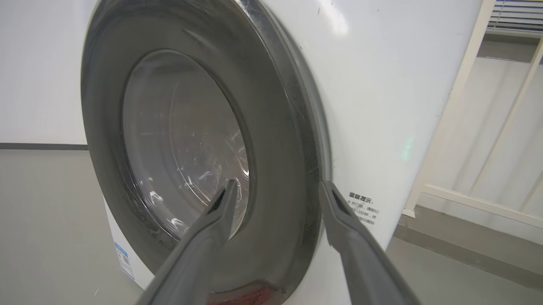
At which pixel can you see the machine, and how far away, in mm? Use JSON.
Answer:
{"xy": [382, 105], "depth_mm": 169}

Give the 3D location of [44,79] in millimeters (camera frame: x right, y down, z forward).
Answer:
(-1223, -396, 1072)

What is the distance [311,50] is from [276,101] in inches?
2.37

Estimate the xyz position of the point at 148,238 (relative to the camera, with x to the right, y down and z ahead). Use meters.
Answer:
(-0.223, 0.161, 0.382)

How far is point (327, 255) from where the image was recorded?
232 mm

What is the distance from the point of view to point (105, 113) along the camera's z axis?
35.8cm

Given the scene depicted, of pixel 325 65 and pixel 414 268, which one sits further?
pixel 414 268

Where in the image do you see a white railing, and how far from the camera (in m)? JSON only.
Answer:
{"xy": [488, 127], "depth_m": 0.772}

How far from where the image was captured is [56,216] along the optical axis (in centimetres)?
78.7

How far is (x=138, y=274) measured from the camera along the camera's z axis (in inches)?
21.03

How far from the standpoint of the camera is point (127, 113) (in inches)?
14.26

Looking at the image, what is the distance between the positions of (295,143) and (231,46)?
10.1 cm

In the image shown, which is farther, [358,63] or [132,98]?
[132,98]

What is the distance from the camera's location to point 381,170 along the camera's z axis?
7.19 inches

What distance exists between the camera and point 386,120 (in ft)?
0.56

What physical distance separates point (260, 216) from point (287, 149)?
3.60 inches

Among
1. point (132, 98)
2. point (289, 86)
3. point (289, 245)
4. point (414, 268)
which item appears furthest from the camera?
point (414, 268)

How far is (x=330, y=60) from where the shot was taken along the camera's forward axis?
179mm

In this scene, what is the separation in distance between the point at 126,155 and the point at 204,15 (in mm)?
325
